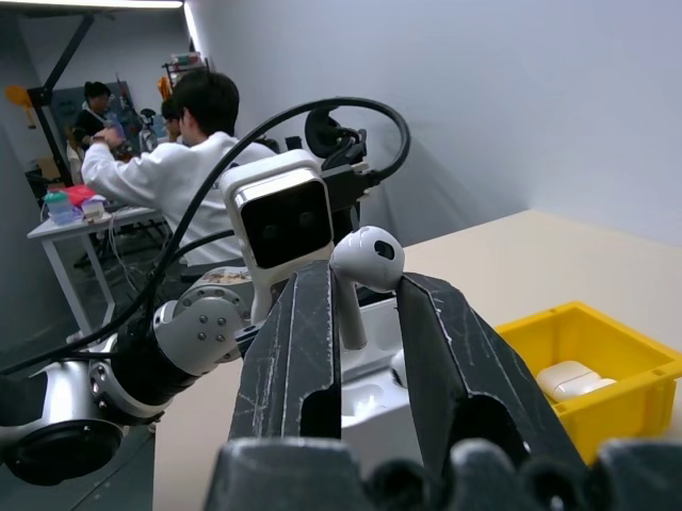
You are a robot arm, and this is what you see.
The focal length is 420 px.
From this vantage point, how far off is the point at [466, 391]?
roughly 0.061 m
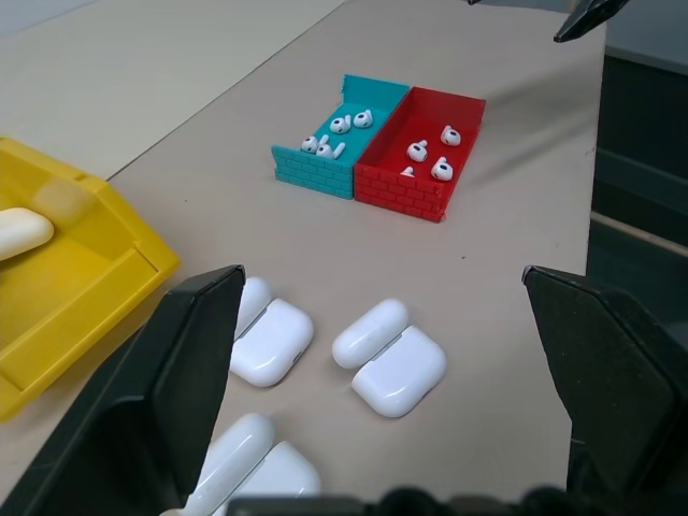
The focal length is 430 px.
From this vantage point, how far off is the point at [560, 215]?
roughly 0.316 m
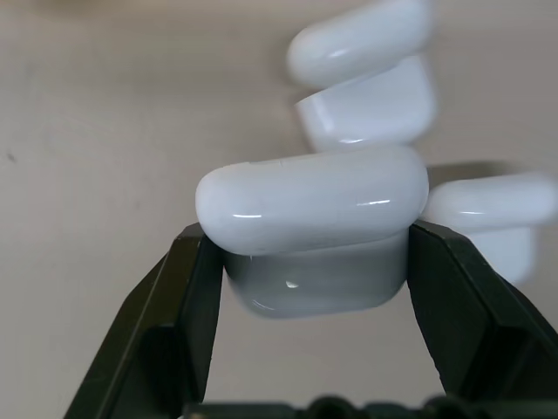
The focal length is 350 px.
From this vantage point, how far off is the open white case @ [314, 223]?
roughly 0.074 m
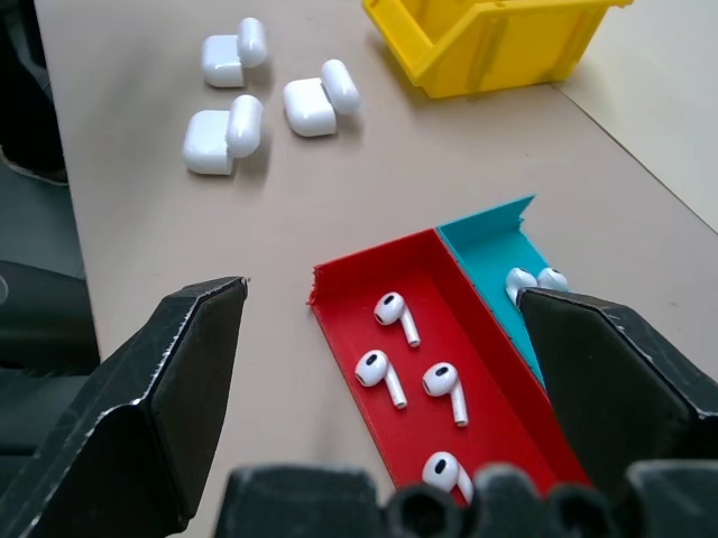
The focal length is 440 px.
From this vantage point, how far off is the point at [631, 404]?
roughly 0.066 m
